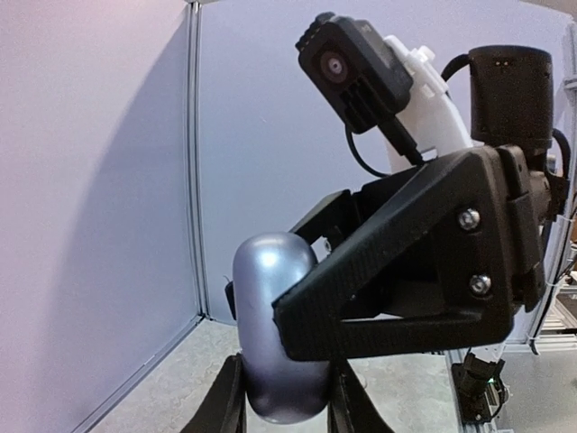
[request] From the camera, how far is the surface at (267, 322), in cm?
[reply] 8.0
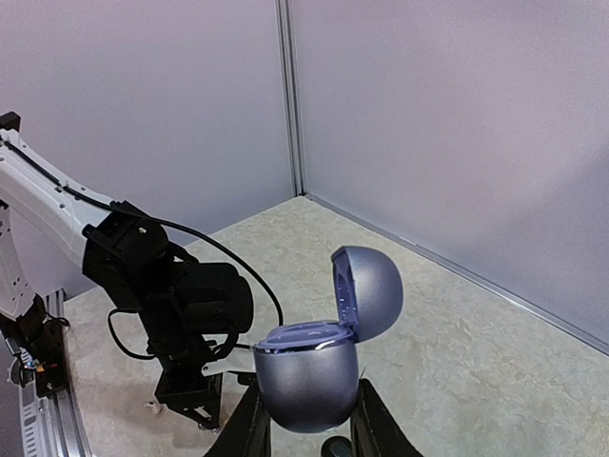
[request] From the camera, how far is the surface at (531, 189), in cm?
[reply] 44.8
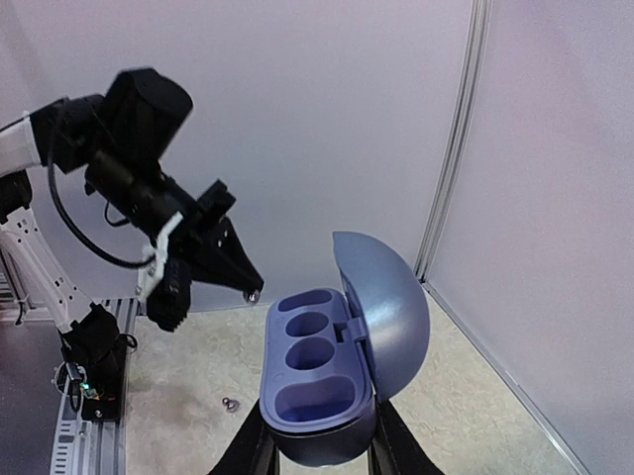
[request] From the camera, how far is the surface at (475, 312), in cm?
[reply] 72.4
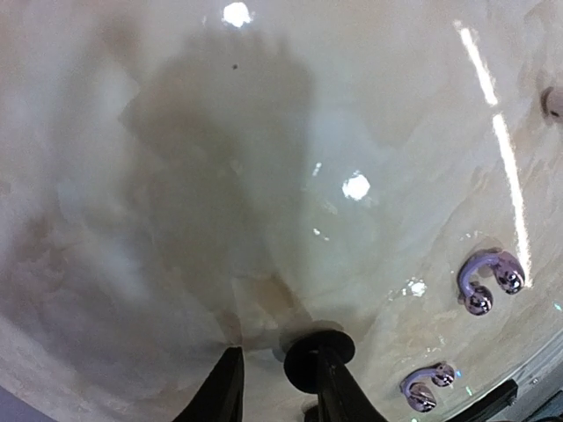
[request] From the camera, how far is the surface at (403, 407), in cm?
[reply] 14.9
